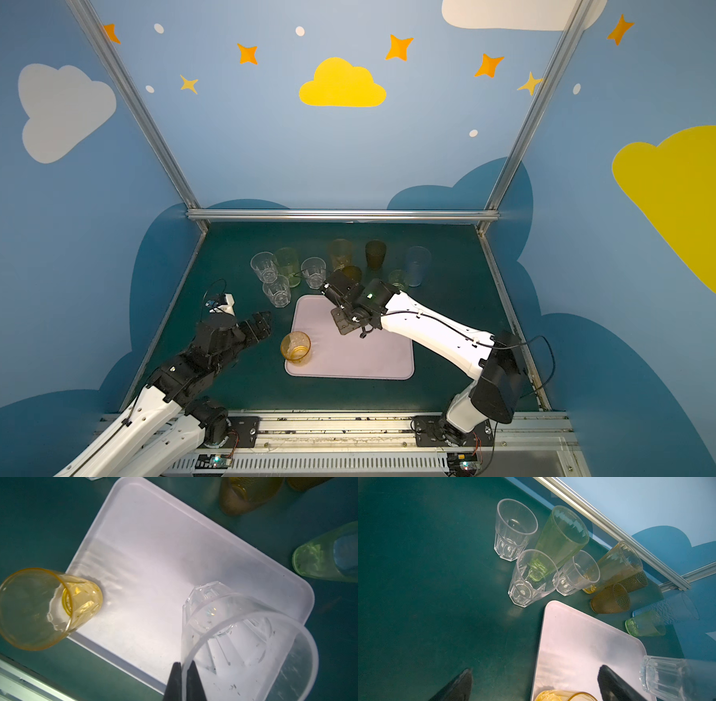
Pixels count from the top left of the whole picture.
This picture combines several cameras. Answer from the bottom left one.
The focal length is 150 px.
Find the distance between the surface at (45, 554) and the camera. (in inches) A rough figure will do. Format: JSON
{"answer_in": 10}
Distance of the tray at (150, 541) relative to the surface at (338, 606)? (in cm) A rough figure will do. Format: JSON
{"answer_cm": 36}
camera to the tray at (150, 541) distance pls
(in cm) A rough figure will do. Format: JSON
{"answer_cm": 26}
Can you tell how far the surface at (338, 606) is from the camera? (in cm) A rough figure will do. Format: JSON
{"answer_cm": 28}
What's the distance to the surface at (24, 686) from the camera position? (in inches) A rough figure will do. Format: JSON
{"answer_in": 10}
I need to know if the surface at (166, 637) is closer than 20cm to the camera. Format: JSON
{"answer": false}
